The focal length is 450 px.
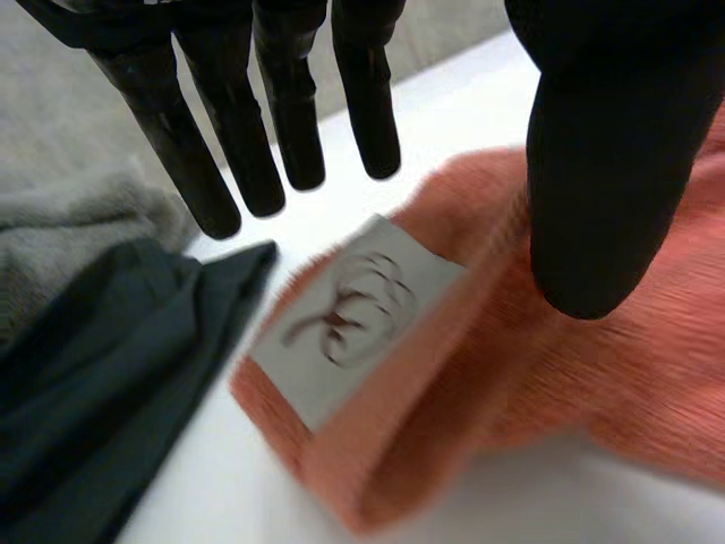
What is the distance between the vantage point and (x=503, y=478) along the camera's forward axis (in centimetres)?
12.4

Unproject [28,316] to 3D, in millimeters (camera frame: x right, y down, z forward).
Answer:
(-163, 20, 215)

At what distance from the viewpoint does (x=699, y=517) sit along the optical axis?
0.101 m

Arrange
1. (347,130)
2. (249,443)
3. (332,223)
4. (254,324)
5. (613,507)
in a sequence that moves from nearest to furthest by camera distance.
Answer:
(613,507), (249,443), (254,324), (332,223), (347,130)

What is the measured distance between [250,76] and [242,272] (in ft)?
1.264

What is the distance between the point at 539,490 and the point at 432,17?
1.934 ft

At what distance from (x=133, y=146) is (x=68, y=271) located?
0.378 m

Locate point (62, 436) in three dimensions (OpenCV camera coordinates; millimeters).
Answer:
(-124, 66, 182)

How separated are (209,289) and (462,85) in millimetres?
340

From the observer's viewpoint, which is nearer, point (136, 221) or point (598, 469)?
point (598, 469)

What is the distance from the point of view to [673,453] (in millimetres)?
111

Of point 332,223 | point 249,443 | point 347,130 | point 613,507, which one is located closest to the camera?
point 613,507

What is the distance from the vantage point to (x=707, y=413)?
115mm

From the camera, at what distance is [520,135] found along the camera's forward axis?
296 millimetres

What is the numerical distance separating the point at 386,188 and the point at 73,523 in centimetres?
24.6

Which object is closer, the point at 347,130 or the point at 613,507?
the point at 613,507

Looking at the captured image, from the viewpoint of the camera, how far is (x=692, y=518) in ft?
0.333

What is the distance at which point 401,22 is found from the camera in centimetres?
55.6

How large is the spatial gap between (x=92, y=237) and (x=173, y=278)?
2.51 inches

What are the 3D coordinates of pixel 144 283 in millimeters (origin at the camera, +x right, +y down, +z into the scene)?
(-125, 5, 253)

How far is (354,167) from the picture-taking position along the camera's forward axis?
378 millimetres

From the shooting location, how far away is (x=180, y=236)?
1.171 ft

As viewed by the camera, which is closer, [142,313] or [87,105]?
[142,313]
